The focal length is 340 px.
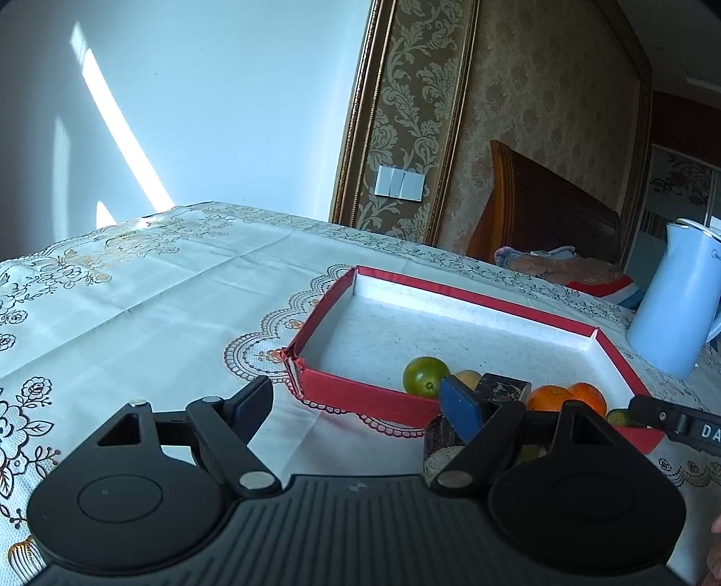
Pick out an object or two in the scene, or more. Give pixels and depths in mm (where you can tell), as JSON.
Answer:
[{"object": "green round fruit", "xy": [422, 377], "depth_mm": 222}, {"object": "light blue electric kettle", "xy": [672, 307]}]

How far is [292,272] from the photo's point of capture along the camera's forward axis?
417mm

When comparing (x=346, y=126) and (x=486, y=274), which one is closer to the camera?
(x=486, y=274)

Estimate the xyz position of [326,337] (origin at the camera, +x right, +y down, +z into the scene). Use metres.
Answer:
(-0.025, 0.031, 0.281)

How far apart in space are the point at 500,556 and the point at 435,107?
113.0 centimetres

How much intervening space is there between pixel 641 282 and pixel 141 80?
402.8cm

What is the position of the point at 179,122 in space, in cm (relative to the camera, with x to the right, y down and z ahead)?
(-45.4, -45.5, 69.4)

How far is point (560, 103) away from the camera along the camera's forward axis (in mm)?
1277

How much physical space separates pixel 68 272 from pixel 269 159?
2.151 ft

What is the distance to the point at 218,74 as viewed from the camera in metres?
0.677

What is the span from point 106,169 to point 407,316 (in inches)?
32.97

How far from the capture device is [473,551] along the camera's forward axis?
0.131 feet

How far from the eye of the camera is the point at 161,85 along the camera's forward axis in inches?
24.56

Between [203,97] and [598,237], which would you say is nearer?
[203,97]

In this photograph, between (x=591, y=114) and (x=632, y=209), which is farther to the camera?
(x=632, y=209)

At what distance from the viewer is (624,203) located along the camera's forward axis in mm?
2065

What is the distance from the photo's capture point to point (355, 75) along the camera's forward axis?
30.50 inches

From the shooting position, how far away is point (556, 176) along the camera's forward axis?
1.395 m
